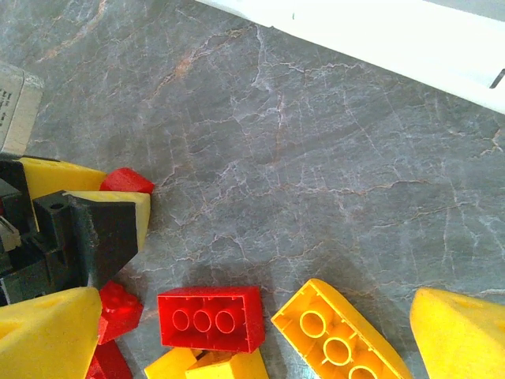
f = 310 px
> Which direction, left or right, in the image should the red lego at (200, 317) be carried to place it onto the yellow lego at (339, 343)?
right
> Would it be wrong to say the yellow lego at (339, 343) is in the right half of the picture?
no
